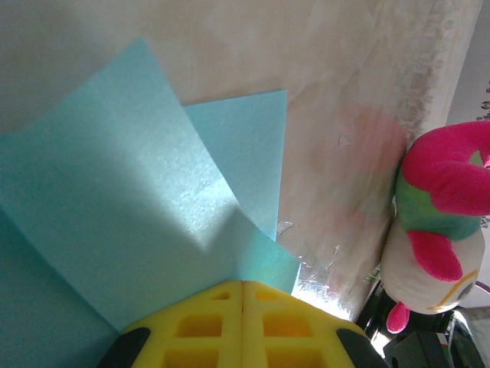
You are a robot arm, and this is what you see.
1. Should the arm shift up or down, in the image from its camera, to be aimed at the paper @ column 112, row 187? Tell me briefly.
Up from the camera's view.
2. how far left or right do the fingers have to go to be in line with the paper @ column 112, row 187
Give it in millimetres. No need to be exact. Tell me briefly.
Something like 23 mm left.
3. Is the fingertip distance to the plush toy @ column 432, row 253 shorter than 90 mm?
No
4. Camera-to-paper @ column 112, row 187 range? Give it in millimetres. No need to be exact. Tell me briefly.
Close to 53 mm.
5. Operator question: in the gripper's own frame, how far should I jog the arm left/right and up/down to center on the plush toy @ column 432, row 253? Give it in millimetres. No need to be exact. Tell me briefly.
Move 158 mm right and 86 mm down.
